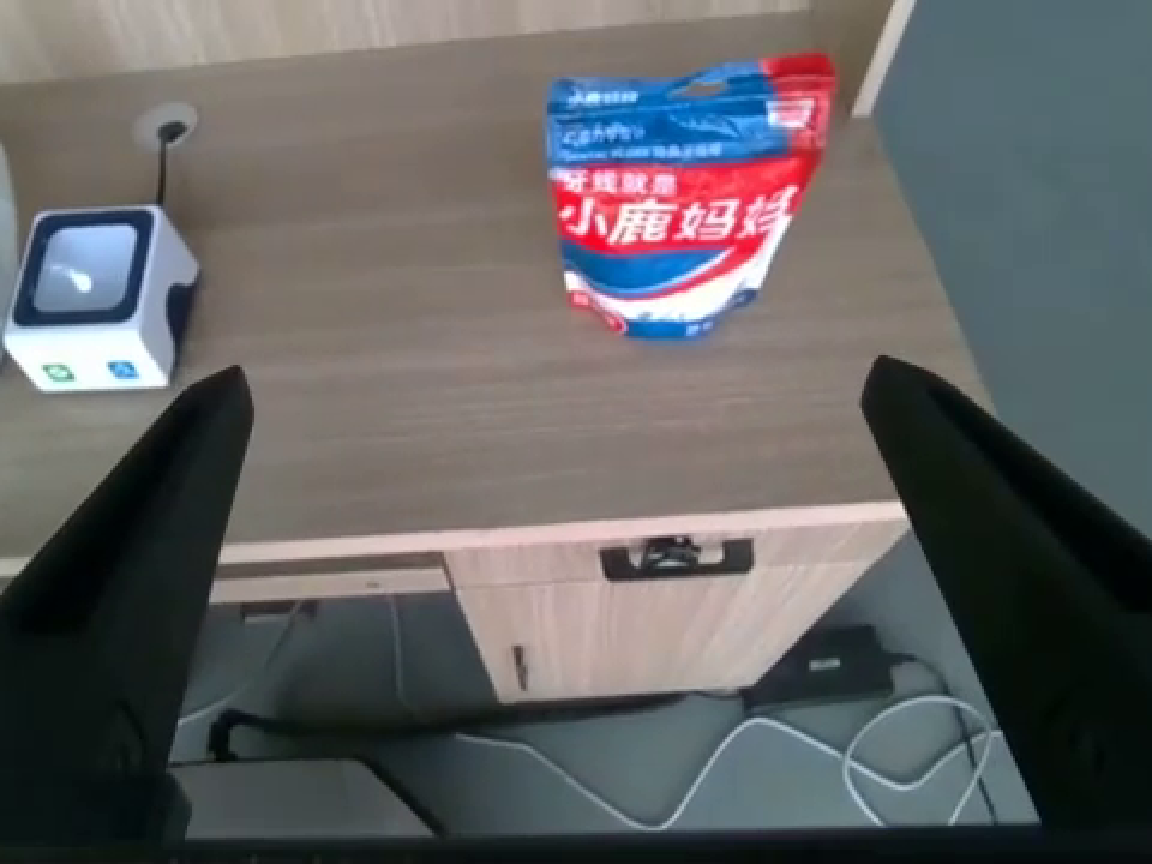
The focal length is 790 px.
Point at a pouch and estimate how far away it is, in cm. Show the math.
Location: (680, 198)
Endpoints: (554, 216), (805, 190)
Size in pixels = √((805 − 554)² + (216 − 190)²) = 252 px
Physical size ≈ 14.2 cm
Depth = focal length × physical size ÷ size in pixels = 790 × 14.2 ÷ 252 = 44.5 cm
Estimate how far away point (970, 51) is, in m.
1.823
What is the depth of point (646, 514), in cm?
47.3
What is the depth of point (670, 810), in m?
1.038
